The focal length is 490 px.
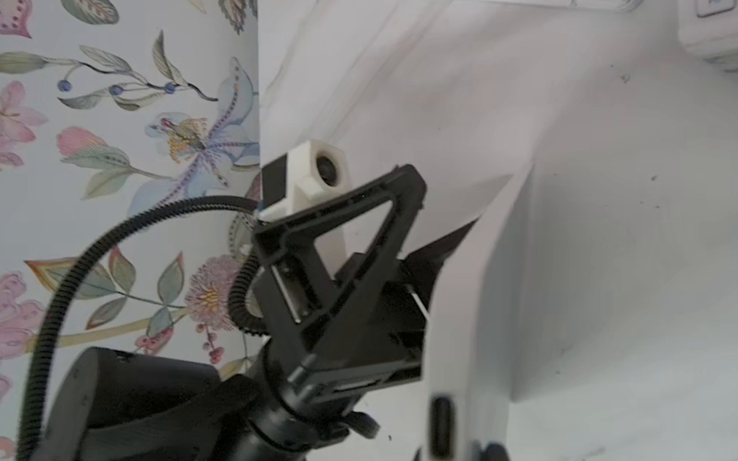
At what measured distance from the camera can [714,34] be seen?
170mm

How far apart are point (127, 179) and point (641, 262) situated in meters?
0.590

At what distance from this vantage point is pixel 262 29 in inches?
24.95

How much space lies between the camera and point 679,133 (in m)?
0.217

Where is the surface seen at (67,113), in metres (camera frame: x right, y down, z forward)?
(-0.326, -0.125, 0.611)

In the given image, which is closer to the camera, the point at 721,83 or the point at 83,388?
the point at 721,83

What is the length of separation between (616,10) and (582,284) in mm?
143

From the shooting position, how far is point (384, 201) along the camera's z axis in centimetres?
20.9

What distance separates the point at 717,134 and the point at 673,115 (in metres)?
0.023

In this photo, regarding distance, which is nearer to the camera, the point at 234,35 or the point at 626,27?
the point at 626,27

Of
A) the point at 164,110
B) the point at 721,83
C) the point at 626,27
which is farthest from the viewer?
the point at 164,110

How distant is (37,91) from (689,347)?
661mm

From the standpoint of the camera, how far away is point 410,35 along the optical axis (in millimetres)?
391

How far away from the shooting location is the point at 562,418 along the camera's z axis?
28.2 cm

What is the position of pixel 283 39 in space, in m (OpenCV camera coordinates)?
(-0.092, -0.208, 0.583)

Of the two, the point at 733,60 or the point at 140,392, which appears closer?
the point at 733,60

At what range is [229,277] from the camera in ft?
2.306

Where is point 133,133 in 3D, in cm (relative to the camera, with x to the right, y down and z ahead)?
(-27.3, -11.1, 64.6)

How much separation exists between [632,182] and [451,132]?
144 millimetres

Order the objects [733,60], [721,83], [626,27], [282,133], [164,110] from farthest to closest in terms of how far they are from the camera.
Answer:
[164,110], [282,133], [626,27], [721,83], [733,60]

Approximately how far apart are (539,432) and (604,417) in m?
0.049

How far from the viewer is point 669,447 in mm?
229

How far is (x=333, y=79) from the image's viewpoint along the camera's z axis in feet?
1.620
